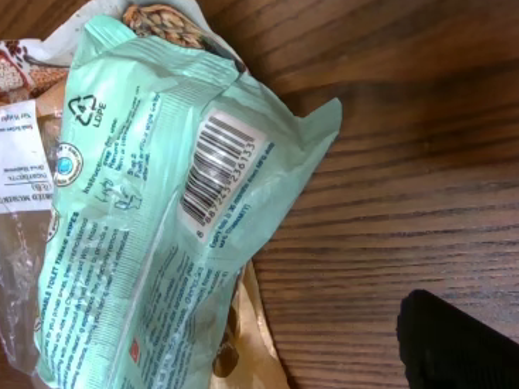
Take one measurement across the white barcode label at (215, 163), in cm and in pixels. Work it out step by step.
Physical size ≈ 2.8 cm
Edge pixels: (183, 220), (240, 121)
Size in the image = √((240 - 183)² + (220 - 121)²) = 114 px
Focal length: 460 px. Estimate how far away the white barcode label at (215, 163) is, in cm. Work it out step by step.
Distance from the camera = focal length · physical size / size in the image = 460 · 2.8 / 114 = 11.3 cm
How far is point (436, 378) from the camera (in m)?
0.082
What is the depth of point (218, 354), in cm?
14.6
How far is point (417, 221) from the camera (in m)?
0.128
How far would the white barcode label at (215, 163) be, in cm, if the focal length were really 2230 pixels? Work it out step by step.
Distance from the camera = focal length · physical size / size in the image = 2230 · 2.8 / 114 = 54.8 cm
